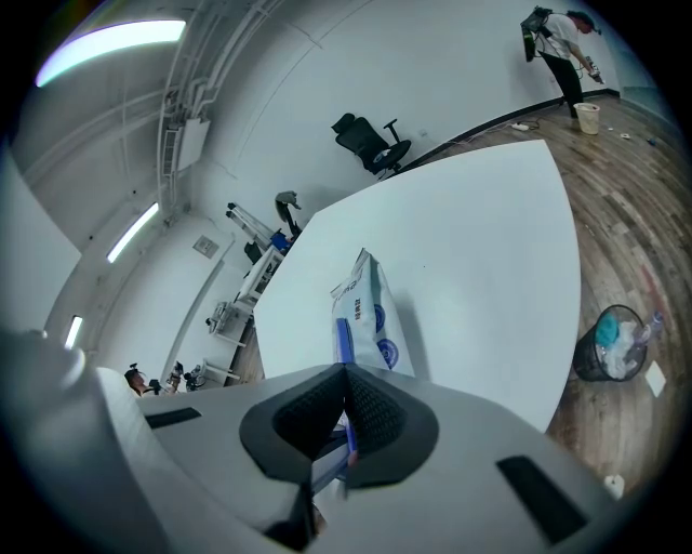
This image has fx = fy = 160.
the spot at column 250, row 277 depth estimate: 1698mm.
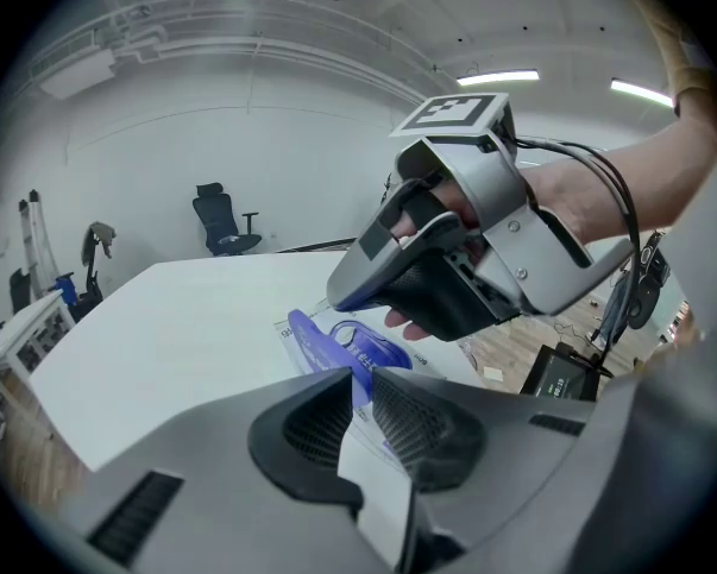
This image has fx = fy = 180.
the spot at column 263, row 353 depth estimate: 218mm.
